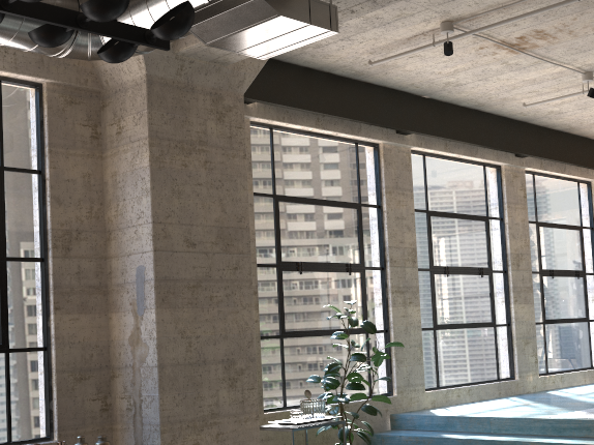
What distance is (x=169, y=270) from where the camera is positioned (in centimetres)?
648

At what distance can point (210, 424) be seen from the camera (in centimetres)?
656

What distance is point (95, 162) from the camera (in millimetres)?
6848

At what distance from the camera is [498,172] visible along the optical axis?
427 inches

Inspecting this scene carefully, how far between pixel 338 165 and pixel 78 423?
12.0ft

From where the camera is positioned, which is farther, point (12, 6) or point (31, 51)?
point (31, 51)

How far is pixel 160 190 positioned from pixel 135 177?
0.76 feet

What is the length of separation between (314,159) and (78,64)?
2600mm

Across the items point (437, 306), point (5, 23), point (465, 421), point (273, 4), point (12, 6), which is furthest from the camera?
point (437, 306)

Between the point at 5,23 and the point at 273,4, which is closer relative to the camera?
the point at 273,4

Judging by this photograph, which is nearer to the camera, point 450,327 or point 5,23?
point 5,23

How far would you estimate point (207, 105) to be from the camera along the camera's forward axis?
6930mm

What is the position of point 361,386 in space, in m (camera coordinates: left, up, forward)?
(-0.54, -1.38, 7.63)

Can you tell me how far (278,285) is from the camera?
8088 millimetres

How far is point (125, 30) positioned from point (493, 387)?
7.43 metres

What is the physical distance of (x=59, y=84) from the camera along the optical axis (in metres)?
6.72

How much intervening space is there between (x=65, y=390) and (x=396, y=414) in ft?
11.7

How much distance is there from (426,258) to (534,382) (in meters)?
2.37

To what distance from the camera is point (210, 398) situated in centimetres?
659

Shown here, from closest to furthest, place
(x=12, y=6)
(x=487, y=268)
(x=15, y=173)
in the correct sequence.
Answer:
(x=12, y=6) → (x=15, y=173) → (x=487, y=268)

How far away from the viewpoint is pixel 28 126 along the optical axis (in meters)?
6.58

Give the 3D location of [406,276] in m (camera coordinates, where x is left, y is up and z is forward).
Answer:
(-1.11, -0.55, 9.28)

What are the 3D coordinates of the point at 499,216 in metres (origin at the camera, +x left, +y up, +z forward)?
(-2.38, 0.07, 10.76)
